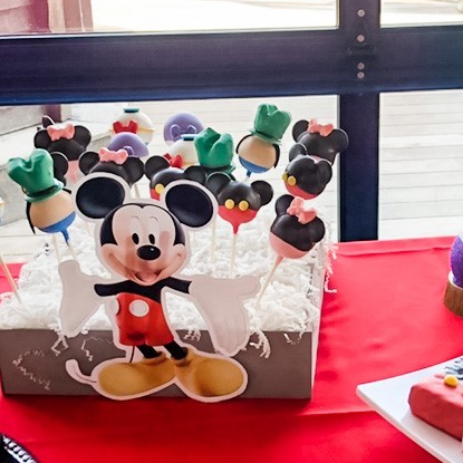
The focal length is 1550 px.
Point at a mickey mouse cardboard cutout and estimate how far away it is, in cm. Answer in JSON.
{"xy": [144, 288], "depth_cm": 143.8}
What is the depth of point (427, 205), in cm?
232.2
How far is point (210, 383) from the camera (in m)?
1.487
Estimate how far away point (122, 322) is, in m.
1.458
